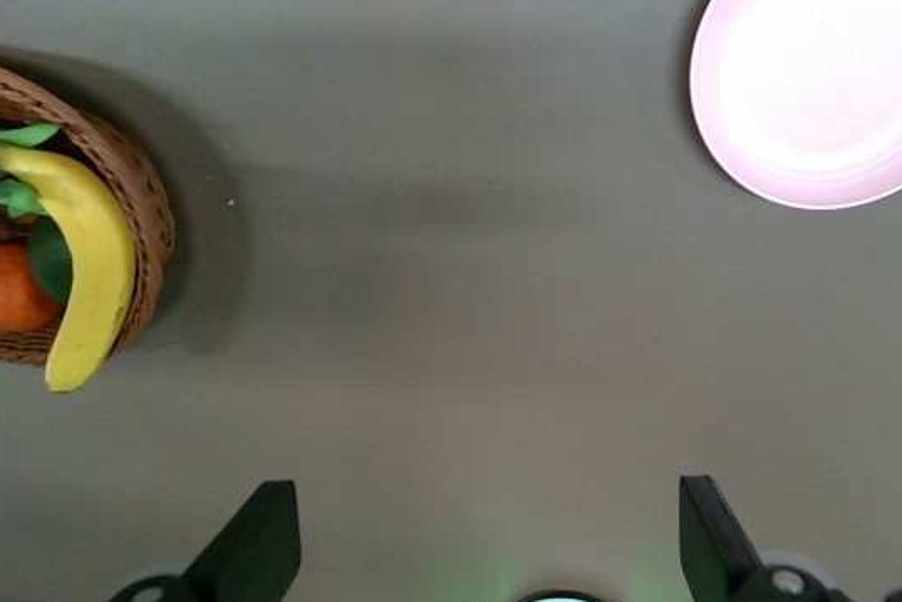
- Which way should the gripper move sideways to back away from the long yellow banana, right or left, from the camera's view?
= right
- Suppose the picture is rotated 180 degrees. Which side of the gripper would the long yellow banana then be on, right or left?
= right
- If each half of the frame held a separate inventory, which half's inventory, right or left, would be missing the pink plate @ (847,52)?
= left
